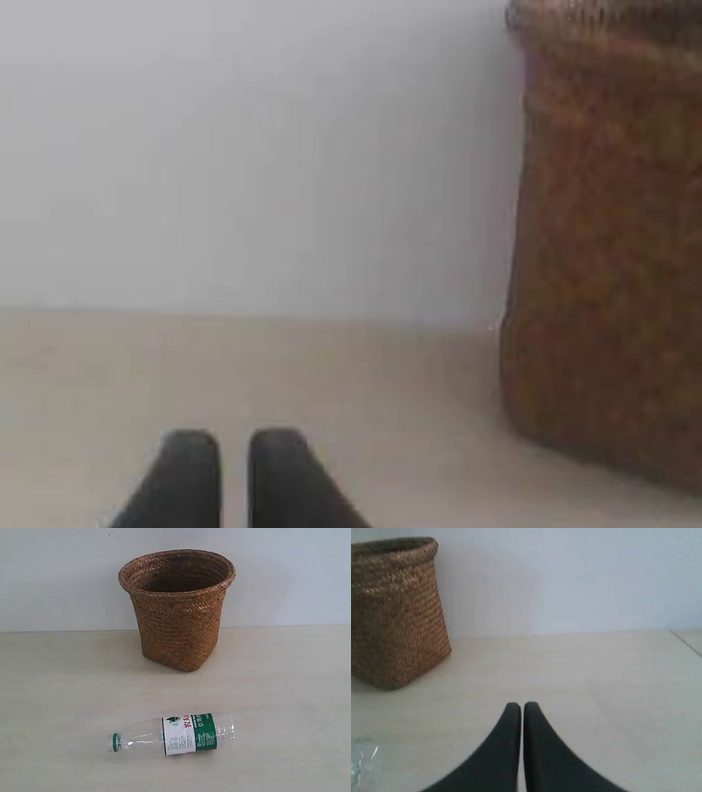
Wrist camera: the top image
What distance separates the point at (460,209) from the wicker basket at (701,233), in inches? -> Around 8.3 inches, point to point.
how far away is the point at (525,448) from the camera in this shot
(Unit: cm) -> 57.4 centimetres.
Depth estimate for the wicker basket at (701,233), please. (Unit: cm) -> 47.8 centimetres, roughly.
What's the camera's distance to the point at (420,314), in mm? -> Estimated at 703 millimetres.
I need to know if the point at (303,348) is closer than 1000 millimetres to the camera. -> yes
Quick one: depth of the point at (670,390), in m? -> The camera is 0.519 metres from the point at (670,390).
